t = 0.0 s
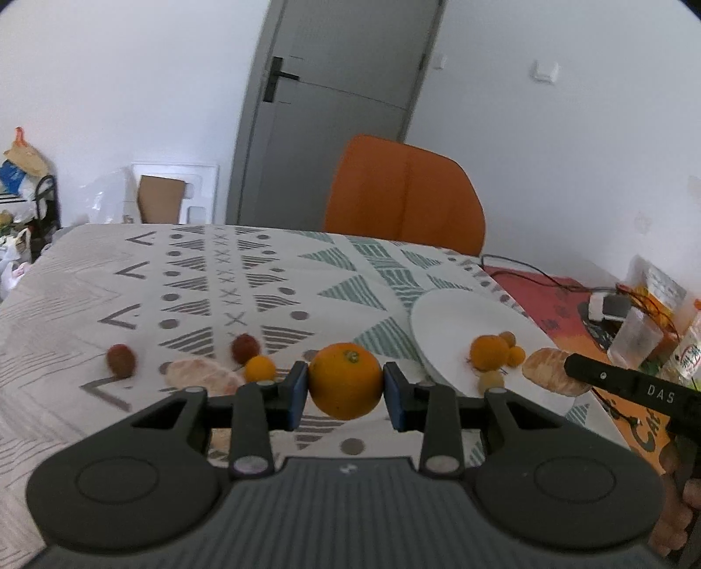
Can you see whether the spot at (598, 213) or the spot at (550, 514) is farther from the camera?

The spot at (598, 213).

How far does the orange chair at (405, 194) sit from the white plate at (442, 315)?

54.9 centimetres.

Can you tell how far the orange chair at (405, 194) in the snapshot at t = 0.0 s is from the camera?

82.4 centimetres.

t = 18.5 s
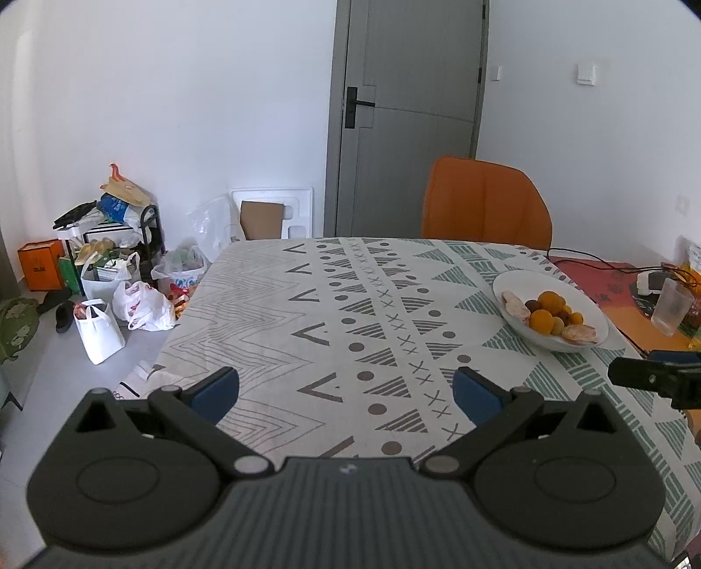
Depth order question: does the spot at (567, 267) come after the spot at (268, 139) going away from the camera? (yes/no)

No.

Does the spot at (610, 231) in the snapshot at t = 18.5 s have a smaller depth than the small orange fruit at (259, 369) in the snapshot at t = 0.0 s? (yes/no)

No.

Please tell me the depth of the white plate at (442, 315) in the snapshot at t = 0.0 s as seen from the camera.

35.7 centimetres.

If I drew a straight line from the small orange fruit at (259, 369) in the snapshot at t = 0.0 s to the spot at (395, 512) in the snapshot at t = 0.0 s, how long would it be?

20.3 centimetres.

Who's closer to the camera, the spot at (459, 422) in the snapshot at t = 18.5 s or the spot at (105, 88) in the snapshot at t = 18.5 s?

The spot at (459, 422) in the snapshot at t = 18.5 s.

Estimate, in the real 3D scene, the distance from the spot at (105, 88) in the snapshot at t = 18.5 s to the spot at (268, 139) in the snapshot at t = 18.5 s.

110.6 centimetres.

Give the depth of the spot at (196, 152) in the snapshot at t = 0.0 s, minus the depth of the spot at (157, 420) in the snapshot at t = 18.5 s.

129.0 centimetres.

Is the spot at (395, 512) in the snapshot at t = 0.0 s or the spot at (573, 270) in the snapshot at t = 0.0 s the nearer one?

The spot at (395, 512) in the snapshot at t = 0.0 s.

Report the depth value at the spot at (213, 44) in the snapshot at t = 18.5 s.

123.4 centimetres.

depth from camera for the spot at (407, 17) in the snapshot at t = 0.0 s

124.0 centimetres.

